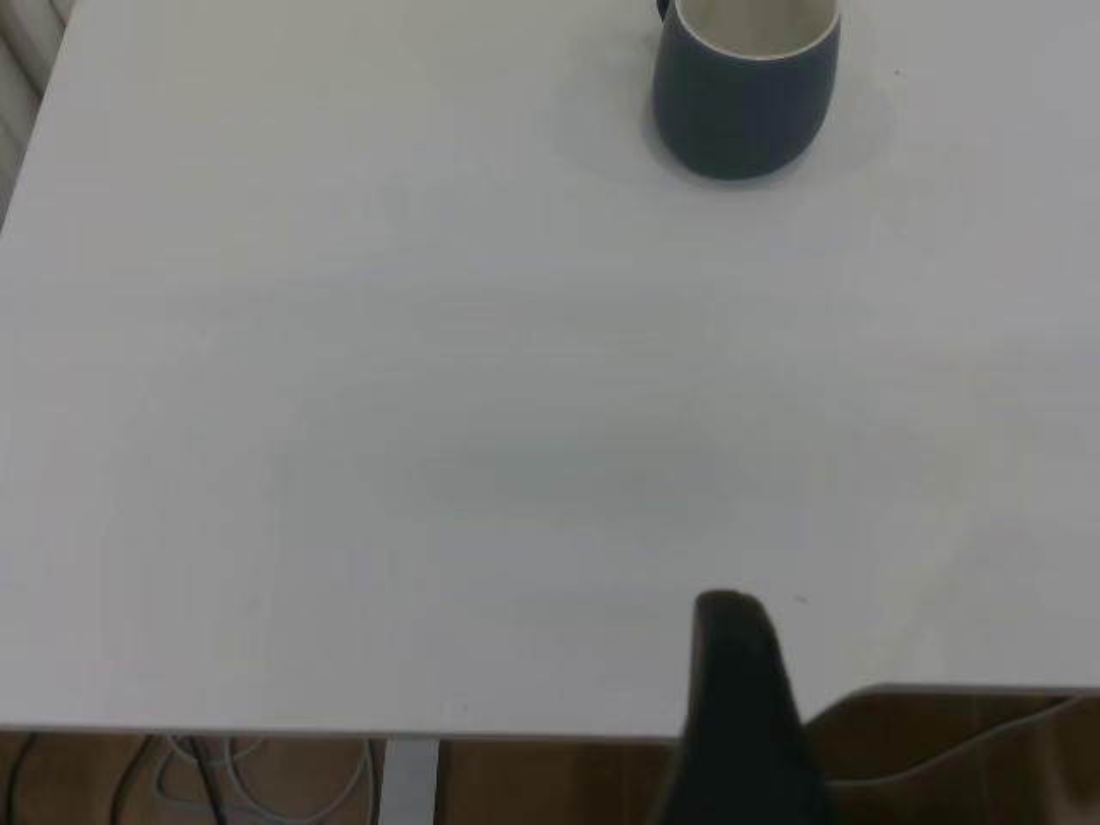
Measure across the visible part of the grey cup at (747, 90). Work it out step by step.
Physical span ≈ 8.8 cm
Opposite edges: (652, 90), (832, 90)
Span in the image = 832 − 652 = 180 px
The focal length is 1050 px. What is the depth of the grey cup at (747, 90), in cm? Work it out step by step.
Depth = focal length × physical span / span in the image = 1050 × 8.8 / 180 = 51.3 cm
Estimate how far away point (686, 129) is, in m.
0.526
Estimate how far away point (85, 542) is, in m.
0.467
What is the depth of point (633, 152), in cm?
54.7
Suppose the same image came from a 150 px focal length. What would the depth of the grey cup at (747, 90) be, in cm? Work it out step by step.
Depth = focal length × physical span / span in the image = 150 × 8.8 / 180 = 7.3 cm
